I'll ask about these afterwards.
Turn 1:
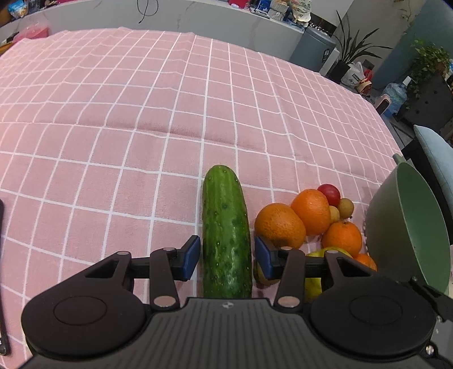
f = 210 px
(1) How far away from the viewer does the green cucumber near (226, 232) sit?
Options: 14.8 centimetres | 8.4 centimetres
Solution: 14.8 centimetres
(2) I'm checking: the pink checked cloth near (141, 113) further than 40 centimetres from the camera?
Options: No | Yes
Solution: No
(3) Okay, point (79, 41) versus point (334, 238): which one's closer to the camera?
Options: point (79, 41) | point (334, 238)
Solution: point (334, 238)
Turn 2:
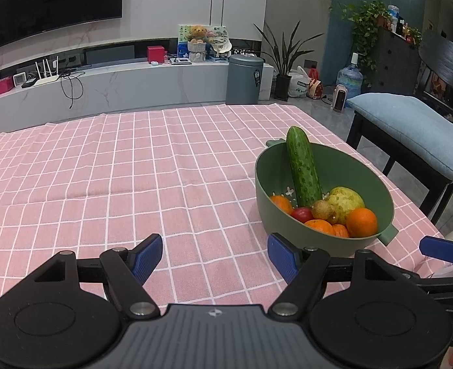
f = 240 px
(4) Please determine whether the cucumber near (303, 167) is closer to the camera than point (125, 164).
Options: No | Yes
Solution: Yes
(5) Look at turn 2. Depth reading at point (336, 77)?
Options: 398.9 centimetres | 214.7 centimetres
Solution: 214.7 centimetres
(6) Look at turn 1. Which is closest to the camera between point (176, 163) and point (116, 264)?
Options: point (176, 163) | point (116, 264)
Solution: point (116, 264)
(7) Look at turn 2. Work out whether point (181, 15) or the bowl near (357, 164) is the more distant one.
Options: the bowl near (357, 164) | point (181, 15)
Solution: point (181, 15)
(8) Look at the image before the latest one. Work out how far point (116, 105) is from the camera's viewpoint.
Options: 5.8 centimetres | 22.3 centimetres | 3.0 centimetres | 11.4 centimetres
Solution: 22.3 centimetres
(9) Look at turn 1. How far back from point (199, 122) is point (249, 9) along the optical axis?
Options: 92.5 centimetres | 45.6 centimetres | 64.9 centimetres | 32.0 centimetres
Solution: 92.5 centimetres
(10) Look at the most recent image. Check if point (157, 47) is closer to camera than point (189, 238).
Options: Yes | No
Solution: No
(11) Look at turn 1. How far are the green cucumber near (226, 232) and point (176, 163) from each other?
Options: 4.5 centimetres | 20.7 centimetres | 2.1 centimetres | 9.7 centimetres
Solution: 9.7 centimetres
